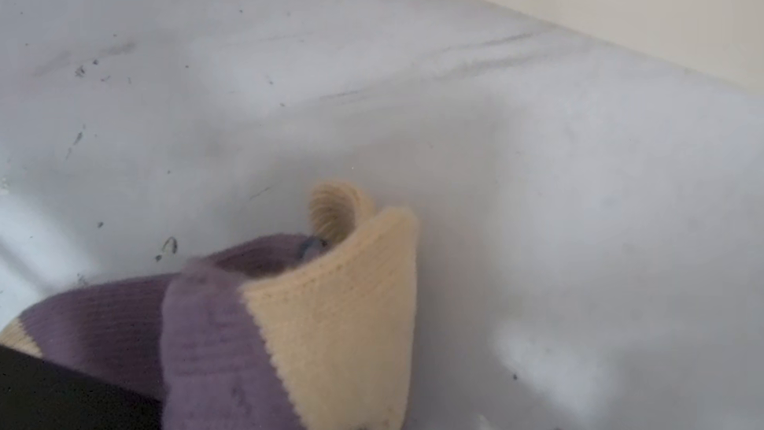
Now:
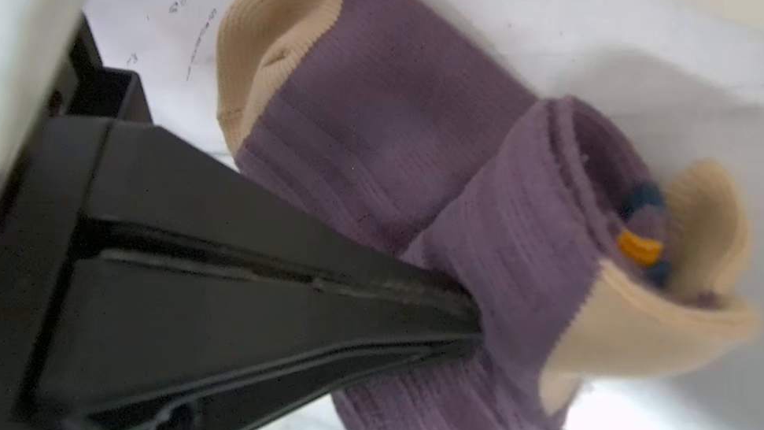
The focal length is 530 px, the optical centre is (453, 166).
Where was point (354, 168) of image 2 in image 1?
hidden
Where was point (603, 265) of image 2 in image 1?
moved
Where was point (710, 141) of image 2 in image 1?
[429, 108]
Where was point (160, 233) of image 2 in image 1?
moved
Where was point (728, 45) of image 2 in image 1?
[434, 9]
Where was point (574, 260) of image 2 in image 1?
moved
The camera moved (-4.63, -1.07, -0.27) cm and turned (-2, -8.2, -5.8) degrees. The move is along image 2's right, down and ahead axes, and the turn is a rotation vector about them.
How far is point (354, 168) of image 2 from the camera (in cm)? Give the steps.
In image 1: hidden, so can't triangulate
Depth by eye: about 15.4 cm
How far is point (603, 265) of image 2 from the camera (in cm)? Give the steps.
In image 1: it moved, so can't triangulate
Depth by eye: about 9.1 cm
